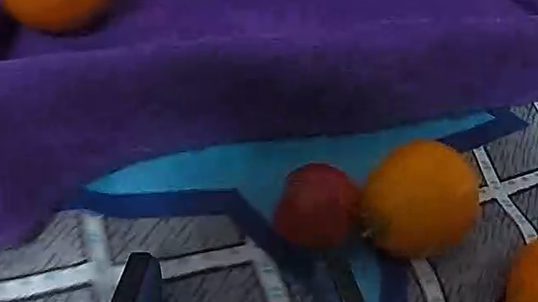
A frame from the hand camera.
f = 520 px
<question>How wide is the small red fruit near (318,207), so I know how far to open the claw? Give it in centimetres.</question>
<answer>Somewhere near 2.0 centimetres.</answer>
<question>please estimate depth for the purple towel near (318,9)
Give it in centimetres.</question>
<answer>18.8 centimetres from the camera.</answer>
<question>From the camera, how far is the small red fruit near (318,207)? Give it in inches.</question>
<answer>Somewhere near 4.9 inches.</answer>
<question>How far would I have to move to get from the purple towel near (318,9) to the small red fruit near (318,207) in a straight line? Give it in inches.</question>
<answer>My estimate is 3.6 inches.</answer>
